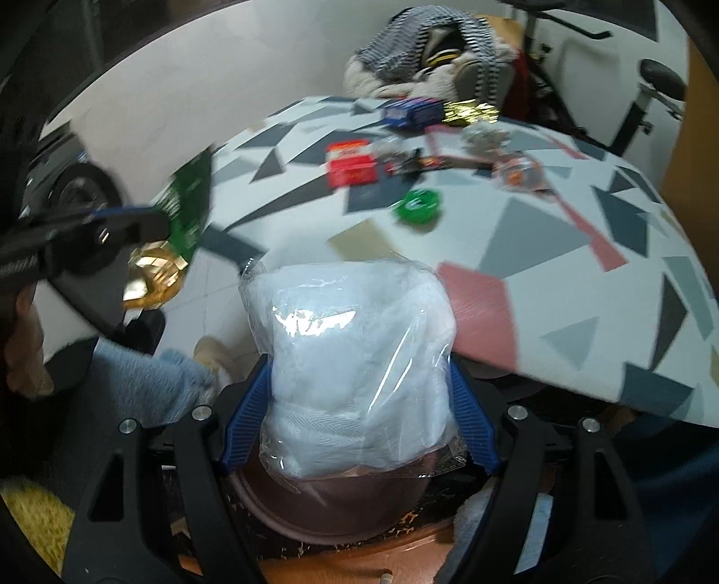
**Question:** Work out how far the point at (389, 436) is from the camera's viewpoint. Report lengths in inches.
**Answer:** 3.7 inches

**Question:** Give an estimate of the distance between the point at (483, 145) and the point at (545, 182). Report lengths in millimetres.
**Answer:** 97 millimetres

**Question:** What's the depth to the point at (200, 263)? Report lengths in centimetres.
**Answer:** 104.2 centimetres

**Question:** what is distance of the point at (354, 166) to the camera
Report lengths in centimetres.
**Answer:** 30.0 centimetres

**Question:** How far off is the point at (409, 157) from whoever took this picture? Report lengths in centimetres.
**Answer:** 32.6 centimetres

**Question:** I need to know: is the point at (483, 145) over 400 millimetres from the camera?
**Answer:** no

